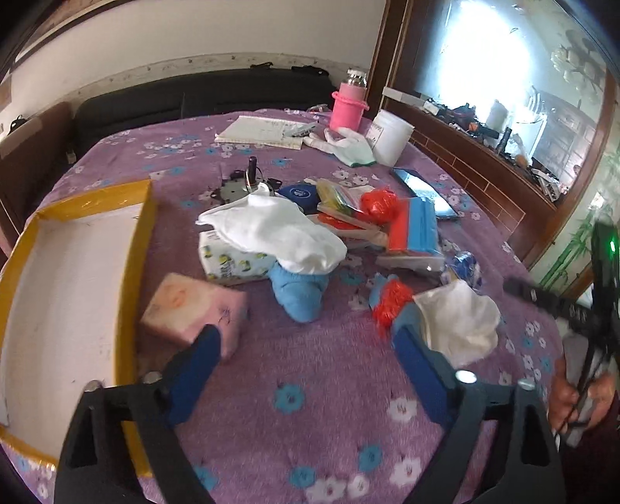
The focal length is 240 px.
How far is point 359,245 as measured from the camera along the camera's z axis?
262mm

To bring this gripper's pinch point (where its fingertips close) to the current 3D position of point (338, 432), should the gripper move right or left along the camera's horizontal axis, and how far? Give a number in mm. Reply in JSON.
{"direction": "right", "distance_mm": 22}

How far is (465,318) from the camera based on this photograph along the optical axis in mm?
193

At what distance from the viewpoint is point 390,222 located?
9.89 inches

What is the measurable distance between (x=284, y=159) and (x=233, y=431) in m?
0.411

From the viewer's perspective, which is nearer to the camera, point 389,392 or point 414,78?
point 389,392

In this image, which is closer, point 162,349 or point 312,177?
point 162,349

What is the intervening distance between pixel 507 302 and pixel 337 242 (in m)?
0.289

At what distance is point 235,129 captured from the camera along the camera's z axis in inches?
19.22

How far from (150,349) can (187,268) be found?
9.1 centimetres

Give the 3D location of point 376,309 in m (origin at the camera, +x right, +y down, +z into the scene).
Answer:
(0.061, 0.044, 0.206)

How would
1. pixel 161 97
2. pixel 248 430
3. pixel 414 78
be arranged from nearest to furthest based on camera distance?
1. pixel 248 430
2. pixel 161 97
3. pixel 414 78

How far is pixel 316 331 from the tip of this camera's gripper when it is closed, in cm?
7.2

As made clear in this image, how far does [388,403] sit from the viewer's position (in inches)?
6.30

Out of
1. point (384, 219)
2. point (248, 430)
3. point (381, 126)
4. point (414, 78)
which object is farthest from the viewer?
point (414, 78)

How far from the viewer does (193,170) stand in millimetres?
343

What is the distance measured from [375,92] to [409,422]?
182.2 centimetres

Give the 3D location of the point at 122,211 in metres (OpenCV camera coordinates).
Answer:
(-0.257, -0.068, 0.250)

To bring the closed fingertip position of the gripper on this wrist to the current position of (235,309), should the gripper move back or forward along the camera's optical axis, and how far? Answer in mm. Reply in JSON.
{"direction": "forward", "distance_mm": 43}

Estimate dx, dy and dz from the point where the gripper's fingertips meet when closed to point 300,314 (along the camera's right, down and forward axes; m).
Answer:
(-0.006, 0.006, 0.047)

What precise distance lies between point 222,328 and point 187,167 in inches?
12.48

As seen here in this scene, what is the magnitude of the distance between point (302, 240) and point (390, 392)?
0.468 feet

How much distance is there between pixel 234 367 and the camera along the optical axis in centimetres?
16.4

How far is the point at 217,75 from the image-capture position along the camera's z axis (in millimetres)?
1062

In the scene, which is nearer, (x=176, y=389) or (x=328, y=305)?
(x=176, y=389)

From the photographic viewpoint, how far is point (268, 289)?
218 millimetres

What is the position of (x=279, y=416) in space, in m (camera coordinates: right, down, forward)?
(-0.021, 0.112, 0.144)
